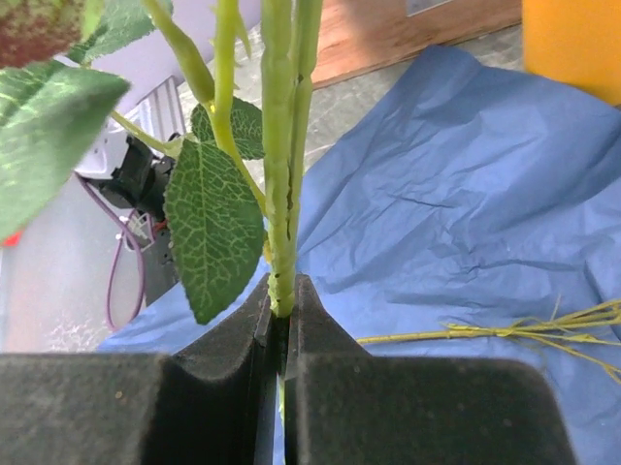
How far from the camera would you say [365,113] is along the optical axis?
0.541m

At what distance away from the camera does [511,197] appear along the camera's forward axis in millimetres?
387

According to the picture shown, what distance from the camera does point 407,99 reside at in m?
0.486

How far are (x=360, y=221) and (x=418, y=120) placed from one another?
0.126 m

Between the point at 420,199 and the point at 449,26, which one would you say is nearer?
the point at 420,199

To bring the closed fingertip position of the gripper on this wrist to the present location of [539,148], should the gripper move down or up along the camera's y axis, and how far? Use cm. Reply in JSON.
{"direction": "up", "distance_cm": 9.3}

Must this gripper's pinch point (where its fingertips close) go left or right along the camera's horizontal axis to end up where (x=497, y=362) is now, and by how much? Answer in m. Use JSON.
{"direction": "right", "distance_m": 0.023}

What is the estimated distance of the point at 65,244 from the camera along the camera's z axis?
757mm

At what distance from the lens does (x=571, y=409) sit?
0.328 meters

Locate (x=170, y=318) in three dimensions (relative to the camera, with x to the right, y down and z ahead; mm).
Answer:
(-165, 101, 491)

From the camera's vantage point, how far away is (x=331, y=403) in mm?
31

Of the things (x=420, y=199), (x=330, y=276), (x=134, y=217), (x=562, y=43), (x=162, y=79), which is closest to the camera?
(x=562, y=43)

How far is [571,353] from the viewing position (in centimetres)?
33.9

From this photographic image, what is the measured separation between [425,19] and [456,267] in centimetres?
33.3

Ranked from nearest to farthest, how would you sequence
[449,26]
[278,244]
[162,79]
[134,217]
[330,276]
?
[278,244] < [330,276] < [449,26] < [134,217] < [162,79]

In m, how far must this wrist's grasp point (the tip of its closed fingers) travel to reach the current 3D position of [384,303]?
0.300

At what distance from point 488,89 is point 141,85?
2.117 feet

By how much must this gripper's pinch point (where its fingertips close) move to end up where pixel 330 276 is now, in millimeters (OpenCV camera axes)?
(30, 31, 318)

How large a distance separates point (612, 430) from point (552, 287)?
0.113 metres

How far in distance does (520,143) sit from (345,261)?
0.205 m

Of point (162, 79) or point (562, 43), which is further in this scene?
point (162, 79)

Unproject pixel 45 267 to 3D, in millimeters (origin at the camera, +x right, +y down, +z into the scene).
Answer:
(-490, 65, 763)

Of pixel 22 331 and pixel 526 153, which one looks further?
pixel 22 331

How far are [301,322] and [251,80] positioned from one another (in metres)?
0.647

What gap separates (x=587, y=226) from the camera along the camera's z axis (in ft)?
1.214

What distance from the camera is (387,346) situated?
0.401 metres

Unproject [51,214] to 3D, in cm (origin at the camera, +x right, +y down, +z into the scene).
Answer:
(-51.7, -3.6, 82.5)
